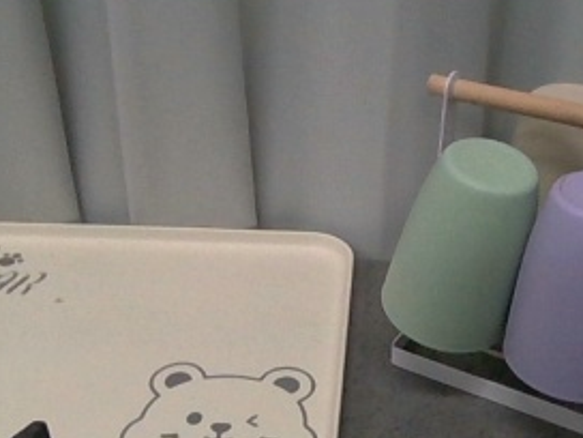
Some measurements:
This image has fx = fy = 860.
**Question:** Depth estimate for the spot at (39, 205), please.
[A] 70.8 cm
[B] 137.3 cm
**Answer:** [A]

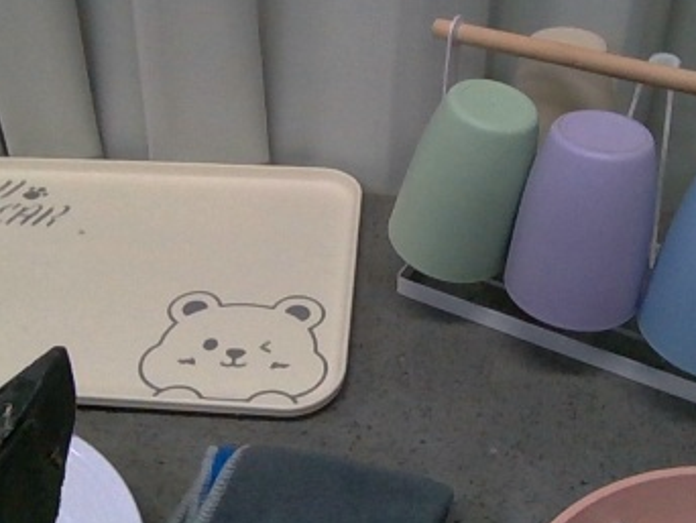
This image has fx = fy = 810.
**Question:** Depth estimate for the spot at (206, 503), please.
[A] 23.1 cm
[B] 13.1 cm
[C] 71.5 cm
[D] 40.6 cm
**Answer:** [D]

